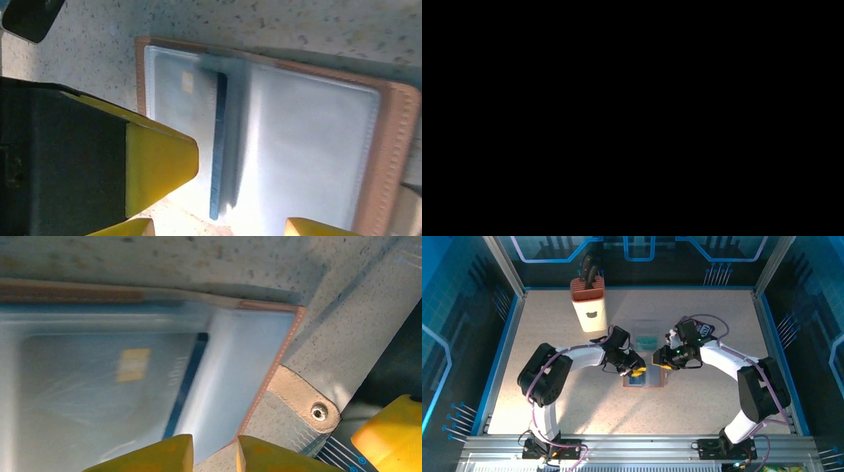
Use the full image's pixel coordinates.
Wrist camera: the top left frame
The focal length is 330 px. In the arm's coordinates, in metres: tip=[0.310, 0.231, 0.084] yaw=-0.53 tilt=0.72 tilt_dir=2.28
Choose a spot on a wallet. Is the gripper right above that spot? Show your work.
Wallet: pixel (314, 151)
Where the gripper would land: (314, 165)
Gap right in the image ≈ 0.000 m
Gap up in the image ≈ 0.007 m
Image right, in the arm's axes = (cos(yaw), sin(yaw)) = (cos(-0.53), sin(-0.53)) = (0.863, -0.506)
Image up, in the arm's axes = (-sin(yaw), cos(yaw)) = (0.506, 0.863)
Move = gap right × image right + gap up × image up = 0.000 × (0.863, -0.506) + 0.007 × (0.506, 0.863) = (0.004, 0.006) m
Target = tip + move = (0.310, 0.231) + (0.004, 0.006) = (0.314, 0.237) m
Length of the move = √(0.004² + 0.006²) = 0.007 m
Lined up (within 0.02 m)? 0.007 < 0.02, so yes
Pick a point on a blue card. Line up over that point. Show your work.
Blue card: pixel (218, 142)
Where the gripper would land: (314, 165)
Gap right in the image ≈ -0.051 m
Gap up in the image ≈ 0.000 m
Image right, in the arm's axes = (cos(yaw), sin(yaw)) = (cos(-0.53), sin(-0.53)) = (0.863, -0.506)
Image up, in the arm's axes = (-sin(yaw), cos(yaw)) = (0.506, 0.863)
Move = gap right × image right + gap up × image up = -0.051 × (0.863, -0.506) + 0.000 × (0.506, 0.863) = (-0.044, 0.026) m
Target = tip + move = (0.310, 0.231) + (-0.044, 0.026) = (0.266, 0.257) m
Length of the move = √((-0.044)² + 0.026²) = 0.051 m
Lined up already (within 0.02 m)? 0.051 ≥ 0.02, so no
